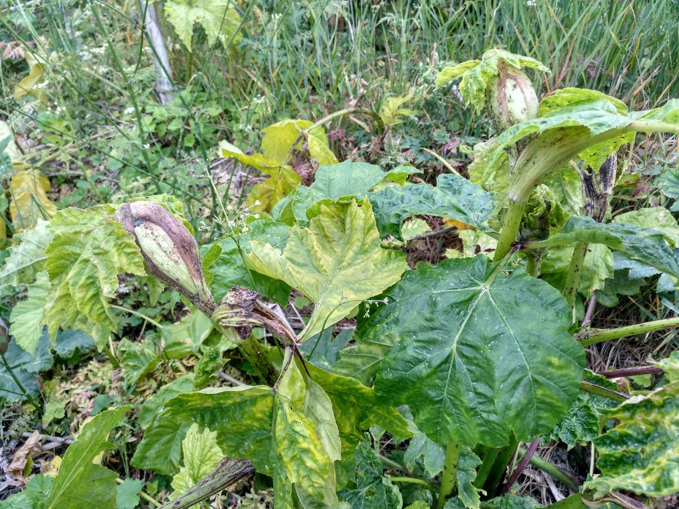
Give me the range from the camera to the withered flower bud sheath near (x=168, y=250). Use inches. 19.3 in
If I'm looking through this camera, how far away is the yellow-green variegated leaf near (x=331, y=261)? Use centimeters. 53.3 cm
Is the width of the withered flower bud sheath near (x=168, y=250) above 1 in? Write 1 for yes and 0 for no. 1
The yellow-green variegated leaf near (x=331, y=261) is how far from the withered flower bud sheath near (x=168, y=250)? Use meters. 0.127 m
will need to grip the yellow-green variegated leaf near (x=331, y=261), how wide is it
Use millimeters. 119 mm
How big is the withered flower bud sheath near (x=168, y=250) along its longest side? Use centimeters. 10.1 cm
